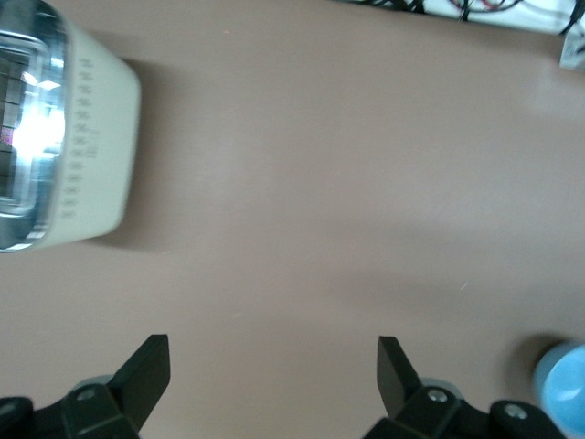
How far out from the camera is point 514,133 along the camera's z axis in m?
0.510

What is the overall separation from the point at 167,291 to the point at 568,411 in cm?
60.8

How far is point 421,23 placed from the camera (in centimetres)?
49.8

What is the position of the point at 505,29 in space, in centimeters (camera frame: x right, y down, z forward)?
(29.9, -27.5, 49.9)

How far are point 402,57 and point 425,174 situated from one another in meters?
0.170

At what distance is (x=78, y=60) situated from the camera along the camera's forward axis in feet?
1.147

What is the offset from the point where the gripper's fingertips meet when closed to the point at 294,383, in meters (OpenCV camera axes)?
(0.009, 0.182, 0.374)

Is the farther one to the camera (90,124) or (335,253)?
(335,253)

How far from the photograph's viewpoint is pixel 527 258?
0.525m

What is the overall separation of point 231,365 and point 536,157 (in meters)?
0.546

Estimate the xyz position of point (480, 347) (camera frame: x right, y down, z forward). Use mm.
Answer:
(282, 190, 535)

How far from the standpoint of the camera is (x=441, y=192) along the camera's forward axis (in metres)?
0.517

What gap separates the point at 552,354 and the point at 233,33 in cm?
65.0

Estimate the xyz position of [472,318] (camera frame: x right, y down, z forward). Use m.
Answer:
(0.267, 0.144, 0.532)

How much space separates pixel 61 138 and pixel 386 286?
1.459 ft

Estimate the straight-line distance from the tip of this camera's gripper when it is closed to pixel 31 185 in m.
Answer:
0.319

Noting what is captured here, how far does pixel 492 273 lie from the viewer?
0.526 m

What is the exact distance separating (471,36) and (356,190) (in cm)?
27.2

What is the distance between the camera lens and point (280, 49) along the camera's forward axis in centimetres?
49.9

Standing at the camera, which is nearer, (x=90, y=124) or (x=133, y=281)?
(x=90, y=124)

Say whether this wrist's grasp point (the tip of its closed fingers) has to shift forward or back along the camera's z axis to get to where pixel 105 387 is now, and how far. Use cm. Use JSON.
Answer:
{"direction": "back", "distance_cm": 5.3}

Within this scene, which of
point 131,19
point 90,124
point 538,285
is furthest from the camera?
point 538,285

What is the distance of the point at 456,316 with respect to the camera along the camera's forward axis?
20.92 inches

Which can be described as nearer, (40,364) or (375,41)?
(375,41)

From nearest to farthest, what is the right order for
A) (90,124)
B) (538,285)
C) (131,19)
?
(90,124), (131,19), (538,285)

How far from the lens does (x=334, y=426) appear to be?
0.545 meters

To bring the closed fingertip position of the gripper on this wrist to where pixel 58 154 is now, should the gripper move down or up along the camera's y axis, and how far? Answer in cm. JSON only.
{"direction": "up", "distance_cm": 13.0}
